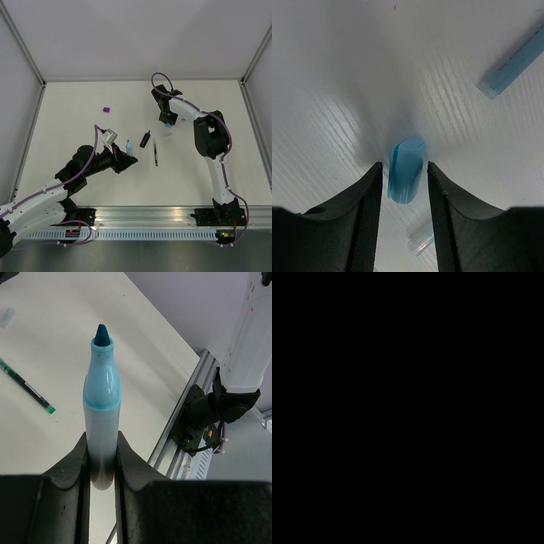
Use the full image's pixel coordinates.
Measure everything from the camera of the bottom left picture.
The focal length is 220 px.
Prompt: Give the depth of the chunky light-blue plastic highlighter at pixel <101, 407> relative to the camera.
[A] 16 centimeters
[B] 34 centimeters
[C] 8 centimeters
Response: C

Prompt: Would a 3 centimeters slot accommodate the chunky light-blue plastic highlighter at pixel <101, 407> widthwise?
[A] No
[B] Yes
Response: B

